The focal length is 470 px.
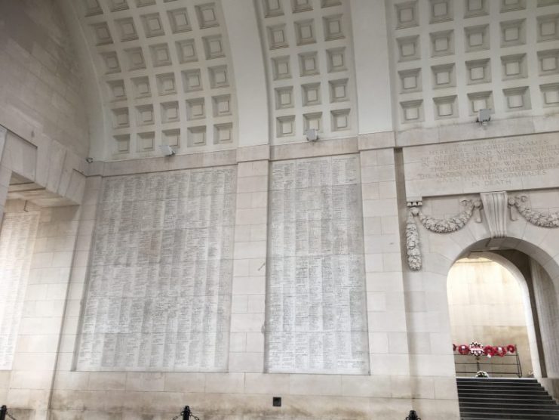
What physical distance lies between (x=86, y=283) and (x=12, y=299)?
98.6 inches

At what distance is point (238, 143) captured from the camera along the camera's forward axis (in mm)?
14281

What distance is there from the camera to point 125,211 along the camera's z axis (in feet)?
47.0

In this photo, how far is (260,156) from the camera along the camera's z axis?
539 inches

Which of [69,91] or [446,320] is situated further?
[69,91]

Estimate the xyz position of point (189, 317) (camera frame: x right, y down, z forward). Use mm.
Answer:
(-2438, 2920, 12641)

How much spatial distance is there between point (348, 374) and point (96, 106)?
36.8 feet

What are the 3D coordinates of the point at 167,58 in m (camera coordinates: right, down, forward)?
(-3.51, -4.72, 14.52)

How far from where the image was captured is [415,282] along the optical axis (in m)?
11.7

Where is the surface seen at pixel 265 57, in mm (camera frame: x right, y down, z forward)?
(-427, -4527, 13859)

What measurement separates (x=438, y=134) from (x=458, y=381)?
818cm

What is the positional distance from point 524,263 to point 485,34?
24.2 feet

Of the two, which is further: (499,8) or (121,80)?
(121,80)

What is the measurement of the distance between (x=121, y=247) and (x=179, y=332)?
3259mm

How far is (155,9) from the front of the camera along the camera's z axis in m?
13.8

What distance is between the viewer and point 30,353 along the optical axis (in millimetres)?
13055

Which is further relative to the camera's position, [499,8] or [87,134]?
[87,134]

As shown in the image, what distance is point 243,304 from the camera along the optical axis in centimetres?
1225

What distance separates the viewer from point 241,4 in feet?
43.2

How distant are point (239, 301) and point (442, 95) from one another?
8.05m

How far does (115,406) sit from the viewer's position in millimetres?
12156
